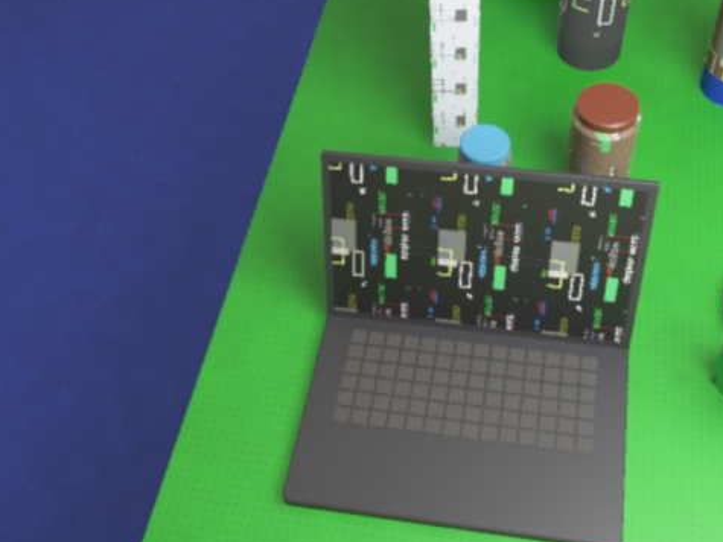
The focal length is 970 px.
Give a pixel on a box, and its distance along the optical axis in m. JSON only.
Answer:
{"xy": [454, 12], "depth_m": 1.049}

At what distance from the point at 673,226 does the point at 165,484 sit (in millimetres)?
638

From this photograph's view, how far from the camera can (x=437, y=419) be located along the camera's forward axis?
3.231ft

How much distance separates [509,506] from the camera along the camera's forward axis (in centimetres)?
92.4

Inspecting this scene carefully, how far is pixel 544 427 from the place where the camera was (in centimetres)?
96.9

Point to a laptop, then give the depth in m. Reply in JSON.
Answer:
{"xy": [474, 347], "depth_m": 1.031}

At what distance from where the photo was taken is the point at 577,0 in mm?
1202

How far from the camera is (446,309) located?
3.388 ft

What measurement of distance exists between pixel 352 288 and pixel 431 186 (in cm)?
15.8

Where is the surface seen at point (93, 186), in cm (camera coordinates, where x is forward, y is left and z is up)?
(221.8, 60.5, 19.1)

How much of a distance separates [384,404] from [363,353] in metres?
0.07

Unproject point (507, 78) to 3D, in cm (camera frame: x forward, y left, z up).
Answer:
(128.6, -19.6, 25.8)

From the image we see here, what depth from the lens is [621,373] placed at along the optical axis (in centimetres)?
99.8

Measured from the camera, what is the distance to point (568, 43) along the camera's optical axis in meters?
1.26

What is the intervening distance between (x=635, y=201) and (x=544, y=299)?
14.7 cm

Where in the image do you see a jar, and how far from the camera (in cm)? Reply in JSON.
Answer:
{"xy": [603, 131], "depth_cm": 104.6}

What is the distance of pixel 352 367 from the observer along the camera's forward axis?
1028 mm
